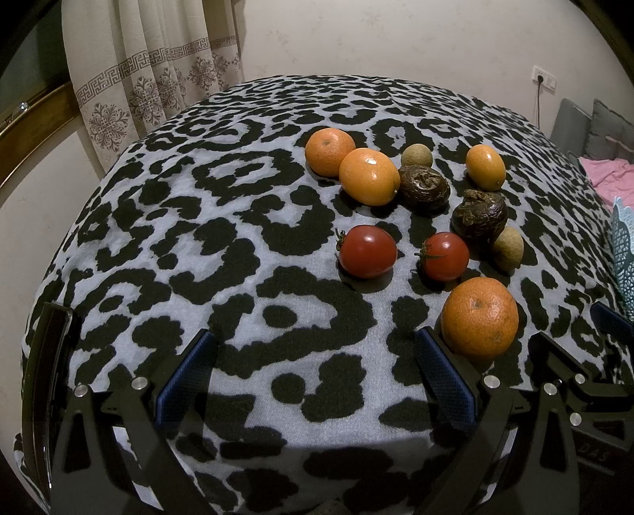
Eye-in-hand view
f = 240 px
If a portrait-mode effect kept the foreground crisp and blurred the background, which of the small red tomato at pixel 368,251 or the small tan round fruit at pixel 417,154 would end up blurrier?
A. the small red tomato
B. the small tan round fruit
B
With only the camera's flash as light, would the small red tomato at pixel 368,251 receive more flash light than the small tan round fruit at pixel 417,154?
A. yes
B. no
A
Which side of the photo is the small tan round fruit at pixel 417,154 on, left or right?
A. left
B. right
B
